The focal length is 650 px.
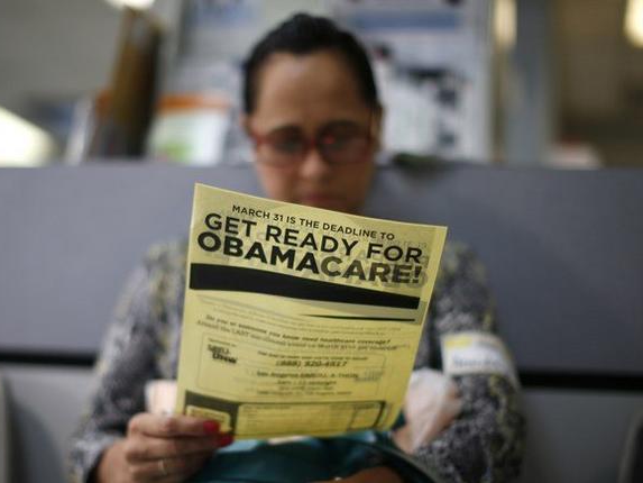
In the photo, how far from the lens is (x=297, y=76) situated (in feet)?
2.51

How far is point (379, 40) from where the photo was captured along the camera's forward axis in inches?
55.5

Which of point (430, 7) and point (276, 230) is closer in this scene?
point (276, 230)

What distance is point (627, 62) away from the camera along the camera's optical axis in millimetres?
4394

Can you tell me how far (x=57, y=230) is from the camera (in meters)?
1.10

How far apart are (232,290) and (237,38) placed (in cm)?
111

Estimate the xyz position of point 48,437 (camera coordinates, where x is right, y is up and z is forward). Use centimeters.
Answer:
(-46, -33, 107)

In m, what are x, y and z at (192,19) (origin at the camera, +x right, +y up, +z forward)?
(-0.31, 0.53, 1.55)

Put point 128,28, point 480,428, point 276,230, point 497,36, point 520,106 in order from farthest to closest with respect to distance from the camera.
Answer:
point 520,106
point 497,36
point 128,28
point 480,428
point 276,230

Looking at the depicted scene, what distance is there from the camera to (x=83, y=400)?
1.07 m

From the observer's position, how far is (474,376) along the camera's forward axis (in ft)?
2.29

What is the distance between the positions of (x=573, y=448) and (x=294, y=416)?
1.55 ft

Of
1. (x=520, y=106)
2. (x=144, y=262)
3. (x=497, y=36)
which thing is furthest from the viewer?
(x=520, y=106)

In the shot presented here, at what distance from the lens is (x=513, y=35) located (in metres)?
2.35

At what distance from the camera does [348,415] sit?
619 mm

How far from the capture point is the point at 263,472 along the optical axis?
64 cm

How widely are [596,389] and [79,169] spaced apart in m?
0.89

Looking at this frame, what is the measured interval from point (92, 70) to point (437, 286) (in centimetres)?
424

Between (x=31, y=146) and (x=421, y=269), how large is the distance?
626cm

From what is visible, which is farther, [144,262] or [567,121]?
[567,121]

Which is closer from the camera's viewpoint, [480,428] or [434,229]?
[434,229]

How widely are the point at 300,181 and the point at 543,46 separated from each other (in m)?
1.95

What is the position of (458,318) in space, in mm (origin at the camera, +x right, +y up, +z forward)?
(159, -89, 766)
